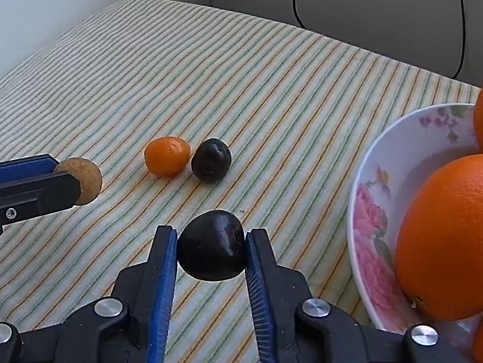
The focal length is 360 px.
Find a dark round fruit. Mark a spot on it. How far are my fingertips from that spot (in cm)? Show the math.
Where the fingertips would meet: pixel (209, 247), depth ≈ 12.9 cm
Dark round fruit: pixel (212, 252), depth ≈ 11.0 cm
Forward = object depth - fingertip depth = 11.0 - 12.9 = -1.9 cm
Right of the fingertips ≈ 0.1 cm
Down from the fingertips ≈ -0.4 cm
Straight-line distance = √(forward² + right² + down²) = √((-1.9)² + 0.1² + (-0.4)²) = 1.9 cm
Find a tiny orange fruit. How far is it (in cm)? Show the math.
Location: (166, 153)
Edge pixels: (144, 156), (189, 156)
Size in the image = 189 - 144 = 45 px
Actual size ≈ 2.8 cm
Depth = focal length × actual size / size in the image = 360 × 2.8 / 45 = 22.4 cm
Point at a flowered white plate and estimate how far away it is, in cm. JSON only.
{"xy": [438, 134], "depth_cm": 18.4}
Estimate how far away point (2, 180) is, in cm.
16.6
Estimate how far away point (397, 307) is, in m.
0.12
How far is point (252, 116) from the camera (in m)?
0.25
